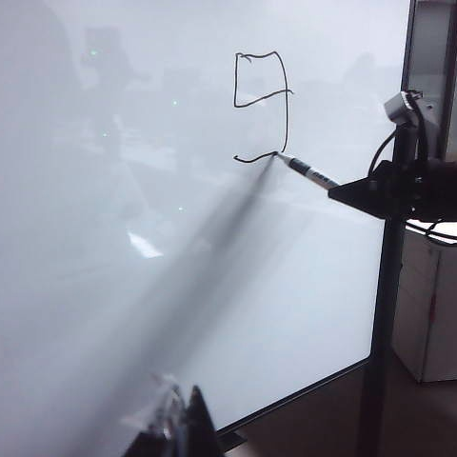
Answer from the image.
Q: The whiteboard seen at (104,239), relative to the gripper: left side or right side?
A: left
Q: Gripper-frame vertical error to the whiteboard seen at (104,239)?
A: down 14.8 cm
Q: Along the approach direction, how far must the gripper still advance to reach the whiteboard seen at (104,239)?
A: 32.3 cm
